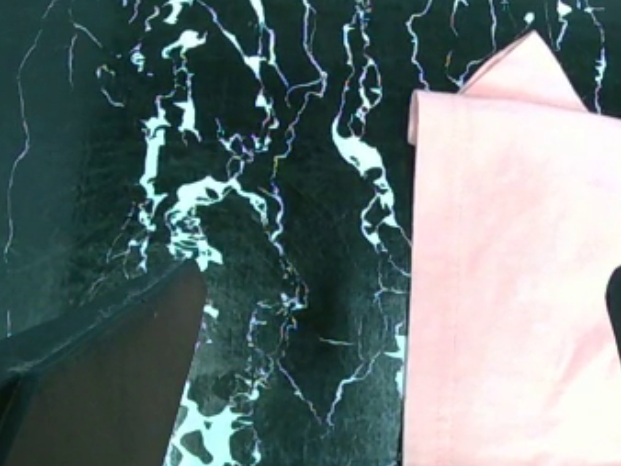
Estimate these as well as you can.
Camera-to-point [458, 457] range (m)?
0.343 metres
How far would I have to move to get from point [458, 457] to point [144, 101] in a straight line (m)?
0.231 metres
Using depth, how far is point [566, 24] from point [160, 123] (m)?
0.220 metres
